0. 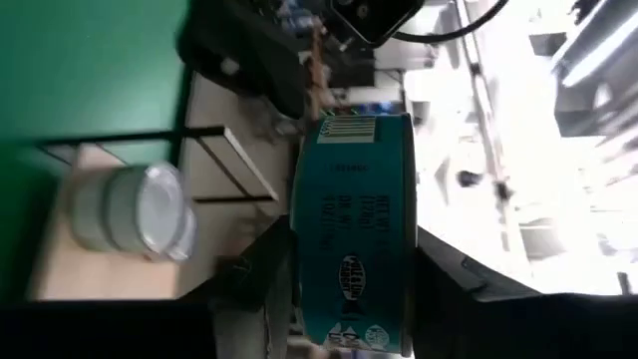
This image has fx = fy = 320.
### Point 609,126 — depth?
Point 609,126 sits about 2.58 metres away.

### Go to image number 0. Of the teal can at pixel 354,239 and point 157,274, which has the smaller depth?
It looks like the teal can at pixel 354,239 is nearer.

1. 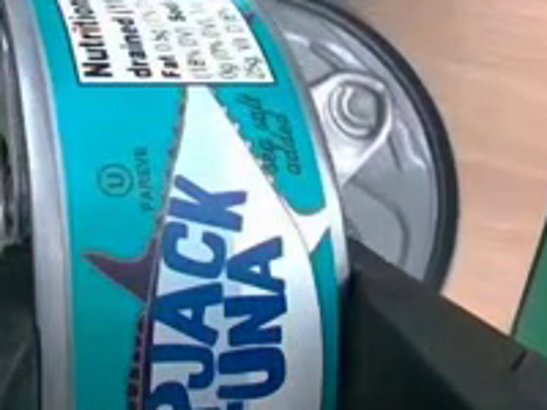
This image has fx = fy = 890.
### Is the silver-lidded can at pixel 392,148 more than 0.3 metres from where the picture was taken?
No.

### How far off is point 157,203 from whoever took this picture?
0.09 metres, roughly.

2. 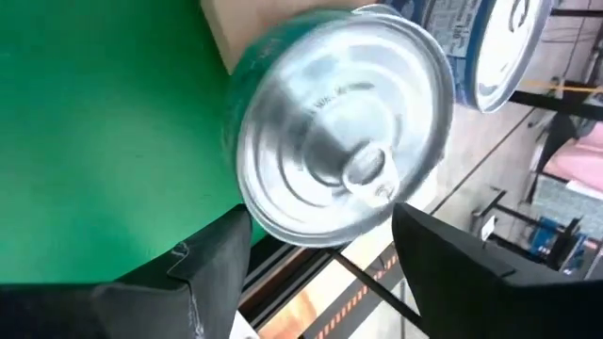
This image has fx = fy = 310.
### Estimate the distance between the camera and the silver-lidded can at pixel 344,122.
About 0.11 metres.

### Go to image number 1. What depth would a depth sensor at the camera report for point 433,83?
0.21 metres, roughly.

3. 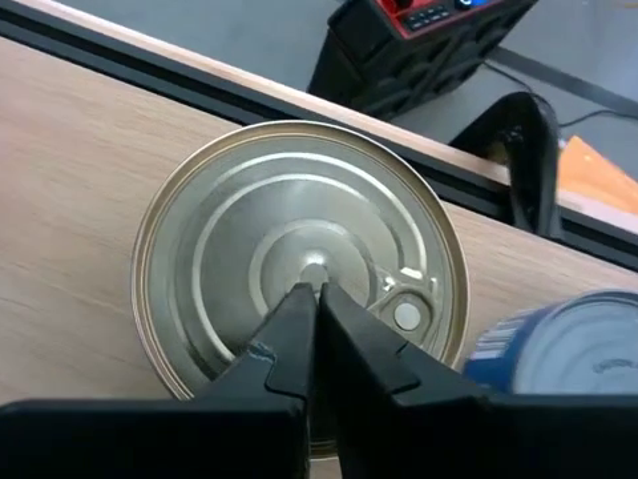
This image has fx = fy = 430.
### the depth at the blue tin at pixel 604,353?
0.13 metres from the camera.

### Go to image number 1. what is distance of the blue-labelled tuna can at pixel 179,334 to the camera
0.09 metres, roughly.

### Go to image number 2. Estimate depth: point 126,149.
0.16 metres.

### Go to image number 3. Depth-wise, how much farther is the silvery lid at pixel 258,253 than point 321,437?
The silvery lid at pixel 258,253 sits 0.02 metres further back.

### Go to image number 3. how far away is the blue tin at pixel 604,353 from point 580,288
Just about 0.04 metres.

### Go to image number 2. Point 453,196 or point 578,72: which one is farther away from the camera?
Point 578,72 is farther.

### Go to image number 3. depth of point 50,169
Around 0.13 metres.

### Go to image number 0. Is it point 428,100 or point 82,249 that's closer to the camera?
Point 82,249 is closer to the camera.

